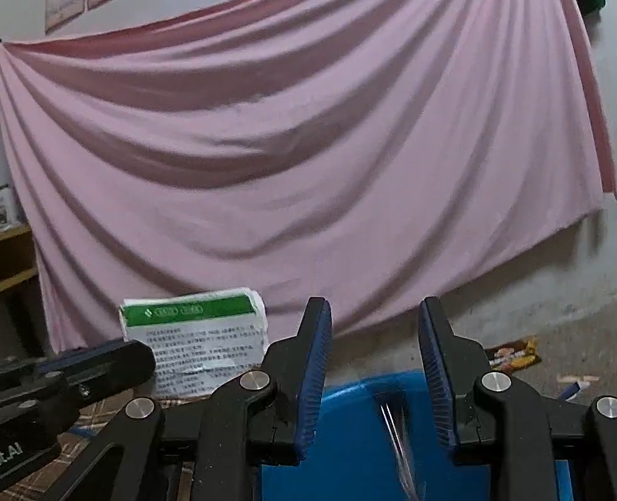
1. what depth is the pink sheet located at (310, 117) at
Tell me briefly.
Depth: 36.5 inches.
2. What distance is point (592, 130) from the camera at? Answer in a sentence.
The depth is 32.6 inches.
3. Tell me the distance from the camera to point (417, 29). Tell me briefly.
About 33.8 inches.
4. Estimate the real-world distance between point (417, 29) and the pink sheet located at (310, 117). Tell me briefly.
Around 14.8 inches, point to point.
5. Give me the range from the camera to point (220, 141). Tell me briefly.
About 37.6 inches from the camera.
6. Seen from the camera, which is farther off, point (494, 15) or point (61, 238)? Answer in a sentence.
Point (61, 238) is further away.
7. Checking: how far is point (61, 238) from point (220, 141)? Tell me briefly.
Somewhere around 22.6 inches.
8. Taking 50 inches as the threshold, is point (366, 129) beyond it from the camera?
No.
